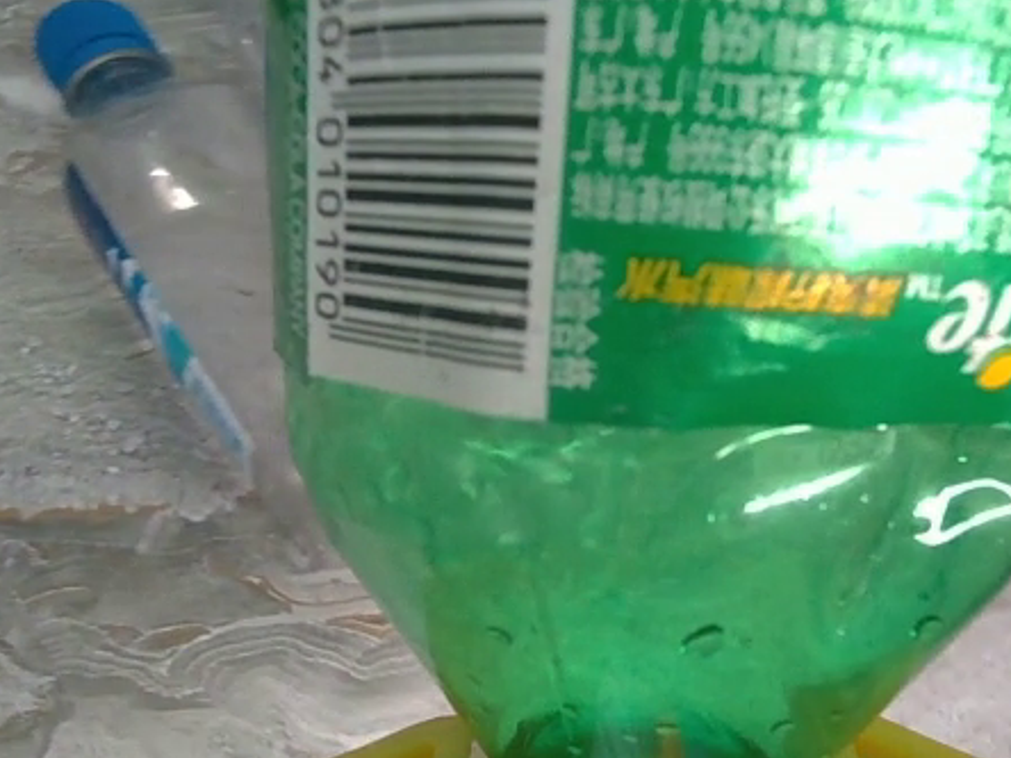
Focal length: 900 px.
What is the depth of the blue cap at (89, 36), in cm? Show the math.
Real span ≈ 2.9 cm
Edge pixels: (36, 57), (136, 19)
Apparent span = √((136 - 36)² + (57 - 19)²) = 107 px
Depth = focal length · real span / apparent span = 900 · 2.9 / 107 = 24.4 cm
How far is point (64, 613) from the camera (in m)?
0.224
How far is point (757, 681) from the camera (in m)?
0.063
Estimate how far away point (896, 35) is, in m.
0.053
